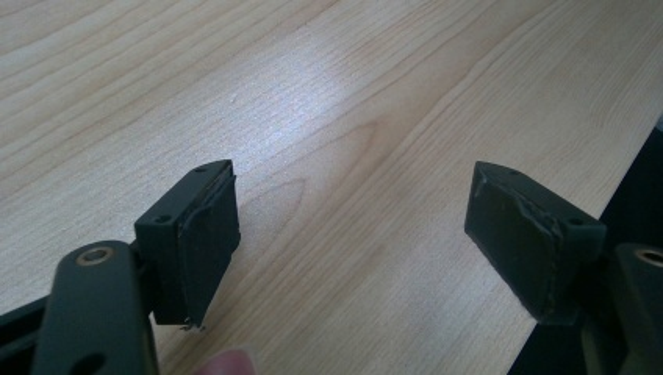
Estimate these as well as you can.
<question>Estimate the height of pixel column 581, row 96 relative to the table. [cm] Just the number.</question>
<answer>0.0</answer>
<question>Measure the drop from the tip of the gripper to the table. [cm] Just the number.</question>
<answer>2.2</answer>
